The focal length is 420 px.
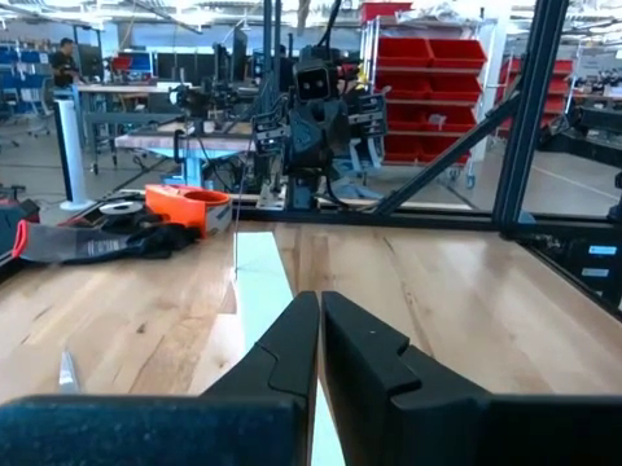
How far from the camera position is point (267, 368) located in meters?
0.064

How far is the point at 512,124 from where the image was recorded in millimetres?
727

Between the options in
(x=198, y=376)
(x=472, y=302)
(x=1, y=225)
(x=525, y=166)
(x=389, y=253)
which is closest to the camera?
(x=198, y=376)

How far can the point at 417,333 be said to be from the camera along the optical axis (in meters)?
0.434

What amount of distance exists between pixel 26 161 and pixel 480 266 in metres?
5.106

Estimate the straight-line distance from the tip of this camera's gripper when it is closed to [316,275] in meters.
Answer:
0.444

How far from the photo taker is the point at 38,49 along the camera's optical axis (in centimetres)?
418.9

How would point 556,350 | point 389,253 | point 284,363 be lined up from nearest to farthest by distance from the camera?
point 284,363 < point 556,350 < point 389,253

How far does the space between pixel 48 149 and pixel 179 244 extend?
16.843ft

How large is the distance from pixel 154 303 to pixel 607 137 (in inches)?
34.48

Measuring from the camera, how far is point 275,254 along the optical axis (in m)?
0.492

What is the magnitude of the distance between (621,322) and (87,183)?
4.092m

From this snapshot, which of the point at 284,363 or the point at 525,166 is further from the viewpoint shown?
the point at 525,166

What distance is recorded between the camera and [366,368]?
7.0 centimetres

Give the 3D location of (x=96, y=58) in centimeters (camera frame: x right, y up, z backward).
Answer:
(-203.3, 165.3, -383.8)

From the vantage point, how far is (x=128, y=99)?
11.385 feet

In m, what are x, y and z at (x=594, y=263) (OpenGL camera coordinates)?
(0.504, -0.055, -0.779)

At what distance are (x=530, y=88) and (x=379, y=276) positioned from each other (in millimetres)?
415

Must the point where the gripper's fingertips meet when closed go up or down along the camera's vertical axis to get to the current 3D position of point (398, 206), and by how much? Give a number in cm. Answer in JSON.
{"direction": "up", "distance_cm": 6.7}

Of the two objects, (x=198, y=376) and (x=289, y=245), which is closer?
(x=198, y=376)

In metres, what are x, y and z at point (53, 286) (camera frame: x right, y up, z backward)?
(-0.316, -0.066, -0.493)

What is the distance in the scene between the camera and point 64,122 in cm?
335.7

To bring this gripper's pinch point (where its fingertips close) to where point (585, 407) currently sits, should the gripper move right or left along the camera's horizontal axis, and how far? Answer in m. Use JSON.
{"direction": "right", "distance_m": 0.020}

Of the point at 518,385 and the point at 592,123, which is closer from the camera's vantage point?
the point at 518,385

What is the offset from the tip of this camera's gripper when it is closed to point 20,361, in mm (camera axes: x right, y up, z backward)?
(-267, -97, -251)

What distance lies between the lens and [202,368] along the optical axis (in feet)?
1.198

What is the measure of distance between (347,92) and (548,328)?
38.3 centimetres
